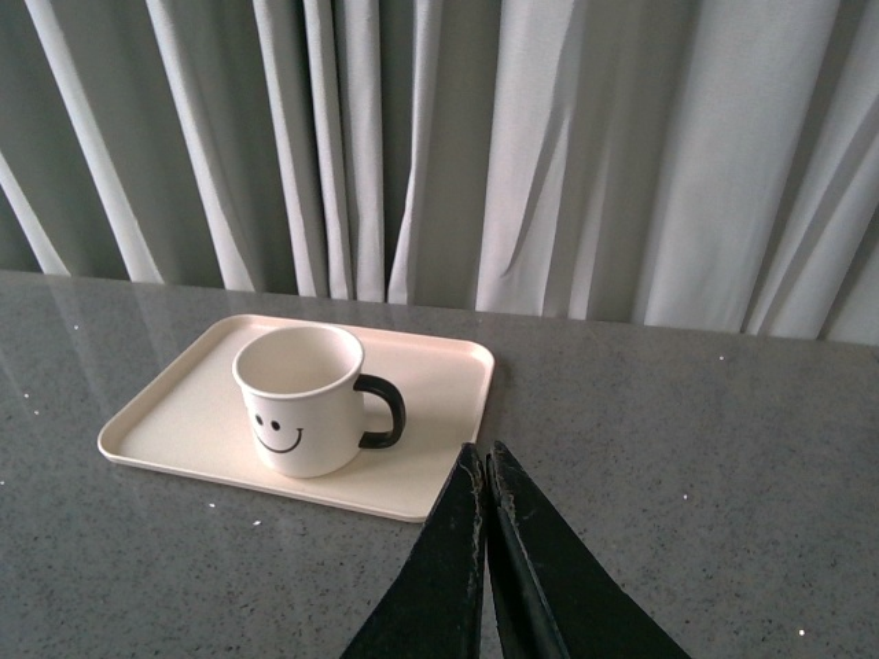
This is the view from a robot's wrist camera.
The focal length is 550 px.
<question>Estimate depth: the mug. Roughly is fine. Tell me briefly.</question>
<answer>Estimated at 452 mm.</answer>
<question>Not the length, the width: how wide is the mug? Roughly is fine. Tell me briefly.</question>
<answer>Around 95 mm, I'd say.</answer>
